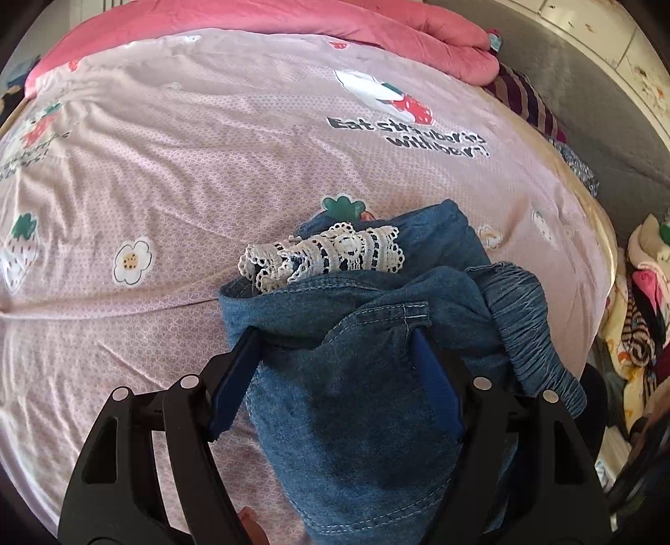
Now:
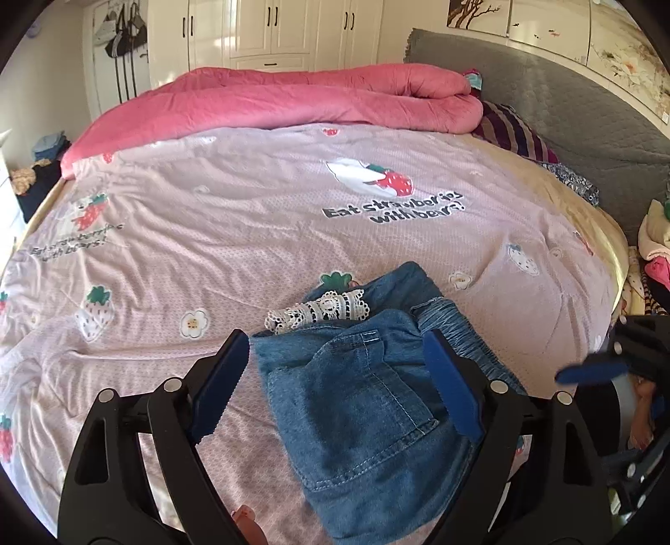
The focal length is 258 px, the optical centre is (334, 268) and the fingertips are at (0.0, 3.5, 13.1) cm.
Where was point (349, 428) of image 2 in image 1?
[383, 455]
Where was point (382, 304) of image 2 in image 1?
[417, 253]
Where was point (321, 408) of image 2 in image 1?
[338, 423]
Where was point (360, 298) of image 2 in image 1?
[394, 239]
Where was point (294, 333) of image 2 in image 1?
[296, 295]
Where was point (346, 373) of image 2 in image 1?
[376, 367]
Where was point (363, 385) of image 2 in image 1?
[405, 385]
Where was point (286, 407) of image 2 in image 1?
[277, 415]
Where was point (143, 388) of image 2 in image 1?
[66, 364]
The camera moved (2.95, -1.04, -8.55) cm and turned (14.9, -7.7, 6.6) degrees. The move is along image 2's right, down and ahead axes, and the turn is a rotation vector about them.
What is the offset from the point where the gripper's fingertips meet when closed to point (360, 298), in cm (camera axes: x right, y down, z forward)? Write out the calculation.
In image 1: (394, 239)
Lens distortion: small
Corrected for the turn = (394, 239) rotated by (-14.9, 7.7, -6.6) degrees = (432, 298)
Shift in x = 432 − 360 = 72 px
Pixels from centre = 432 − 334 = 98 px
Depth = (focal length × move right − pixels from centre × move ahead) / shift = (258 × 2.95 − 98 × (-8.55)) / 72 = (761.1 − (-837.9)) / 72 = 1599 / 72 = 22.2 cm
Right of the camera = (x − centre x) × depth / focal length = (360 − 334) × 22.2 / 258 = 2.2 cm
Down from the camera = (y − centre y) × depth / focal length = (298 − 268) × 22.2 / 258 = 2.6 cm
From the fingertips = (right, down, depth) − fingertips = (2.2, 2.6, 22.2) − (0.0, 3.5, 13.1) = (2.2, -0.9, 9.1) cm
If I closed now, would that point be between the fingertips? no
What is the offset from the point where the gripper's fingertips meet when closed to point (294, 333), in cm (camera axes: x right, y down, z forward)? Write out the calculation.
In image 1: (296, 295)
Lens distortion: small
Corrected for the turn = (296, 295) rotated by (-14.9, 7.7, -6.6) degrees = (337, 368)
Shift in x = 337 − 294 = 43 px
Pixels from centre = 337 − 334 = 3 px
Depth = (focal length × move right − pixels from centre × move ahead) / shift = (258 × 2.95 − 3 × (-8.55)) / 43 = (761.1 − (-25.65)) / 43 = 786.75 / 43 = 18.3 cm
Right of the camera ≈ -2.9 cm
Down from the camera ≈ 4.8 cm
From the fingertips = (right, down, depth) − fingertips = (-2.9, 4.8, 18.3) − (0.0, 3.5, 13.1) = (-2.9, 1.3, 5.2) cm
If I closed now, would that point be between the fingertips? no
